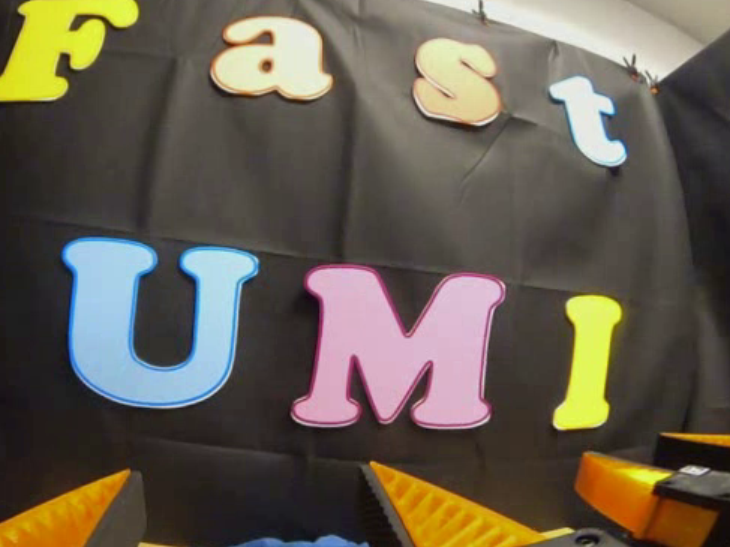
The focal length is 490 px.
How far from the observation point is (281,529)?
0.651 meters

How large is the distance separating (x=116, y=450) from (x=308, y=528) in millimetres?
334

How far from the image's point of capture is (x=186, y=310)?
2.137 feet

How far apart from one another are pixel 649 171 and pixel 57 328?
1.228 meters

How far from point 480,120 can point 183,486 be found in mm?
843

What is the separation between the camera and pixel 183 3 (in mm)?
716

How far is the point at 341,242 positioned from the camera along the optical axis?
2.304ft

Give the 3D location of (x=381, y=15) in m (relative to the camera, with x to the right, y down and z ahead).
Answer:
(0.064, -0.568, 0.822)

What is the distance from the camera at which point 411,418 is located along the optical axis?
685 millimetres

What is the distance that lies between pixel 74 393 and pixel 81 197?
352mm

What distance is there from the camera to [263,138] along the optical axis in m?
0.707

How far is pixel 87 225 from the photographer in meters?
0.632

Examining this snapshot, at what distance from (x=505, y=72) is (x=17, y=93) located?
0.941 metres

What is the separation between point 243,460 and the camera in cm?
65.5

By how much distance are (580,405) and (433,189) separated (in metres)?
0.505

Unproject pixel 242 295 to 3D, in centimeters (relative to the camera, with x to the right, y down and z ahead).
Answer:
(-17.7, 3.8, 67.6)

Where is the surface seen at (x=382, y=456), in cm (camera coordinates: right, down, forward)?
(3.9, 30.6, 67.0)

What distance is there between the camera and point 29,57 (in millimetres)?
619
